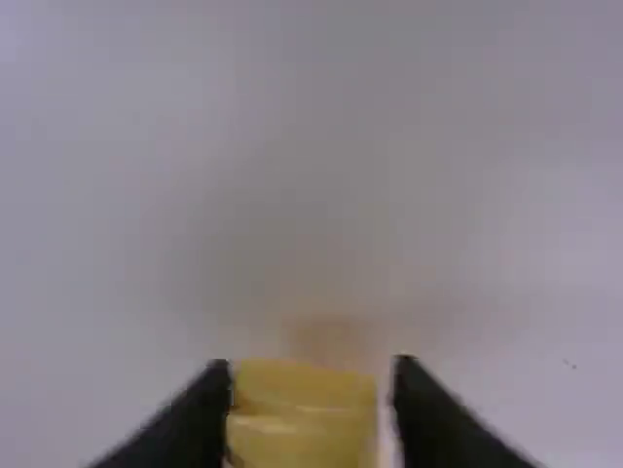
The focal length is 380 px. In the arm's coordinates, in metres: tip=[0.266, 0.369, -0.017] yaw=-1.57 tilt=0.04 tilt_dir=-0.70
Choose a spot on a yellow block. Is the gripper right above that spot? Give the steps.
Yellow block: pixel (304, 420)
Spot straight below the gripper: (313, 333)
Gap right in the image ≈ -0.004 m
Gap up in the image ≈ -0.008 m
Image right, in the arm's axes = (cos(yaw), sin(yaw)) = (cos(-1.57), sin(-1.57)) = (0.001, -1.000)
Image up, in the arm's axes = (-sin(yaw), cos(yaw)) = (1.000, 0.001)
Move = gap right · image right + gap up · image up = -0.004 · (0.001, -1.000) + (-0.008) · (1.000, 0.001) = (-0.008, 0.004) m
New position = tip + move = (0.266, 0.369) + (-0.008, 0.004) = (0.258, 0.373) m
Length of the move = √((-0.008)² + 0.004²) = 0.009 m
Lined up (within 0.02 m)? 0.009 < 0.02, so yes
